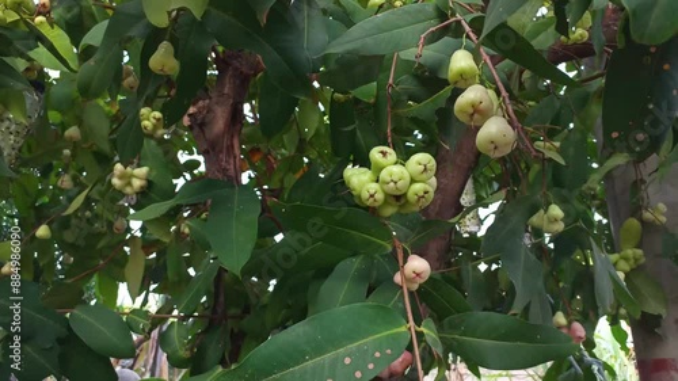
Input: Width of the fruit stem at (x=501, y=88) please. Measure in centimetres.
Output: 0.5
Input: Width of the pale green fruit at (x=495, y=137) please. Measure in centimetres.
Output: 4.3
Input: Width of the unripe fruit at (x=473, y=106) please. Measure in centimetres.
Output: 4.3
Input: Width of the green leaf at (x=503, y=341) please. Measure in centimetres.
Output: 5.8
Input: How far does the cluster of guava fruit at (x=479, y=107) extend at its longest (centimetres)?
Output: 12.3
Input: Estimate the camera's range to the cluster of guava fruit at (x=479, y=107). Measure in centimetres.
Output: 121.9
